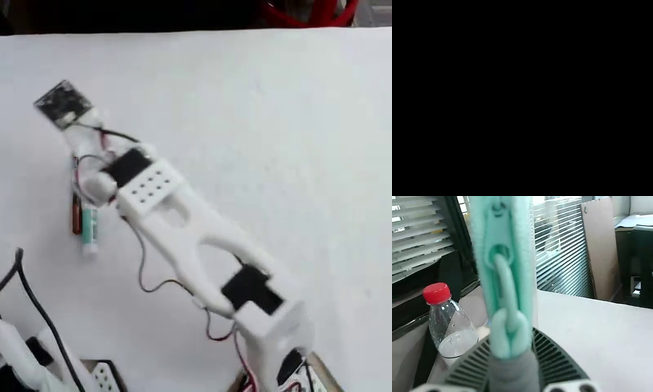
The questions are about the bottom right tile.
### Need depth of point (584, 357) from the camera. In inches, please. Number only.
15.1

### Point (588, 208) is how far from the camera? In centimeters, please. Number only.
107.5

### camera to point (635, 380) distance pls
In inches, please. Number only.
12.5

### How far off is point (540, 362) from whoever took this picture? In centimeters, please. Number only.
9.5

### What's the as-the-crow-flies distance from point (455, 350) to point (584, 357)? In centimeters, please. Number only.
26.0

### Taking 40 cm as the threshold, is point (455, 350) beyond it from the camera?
no

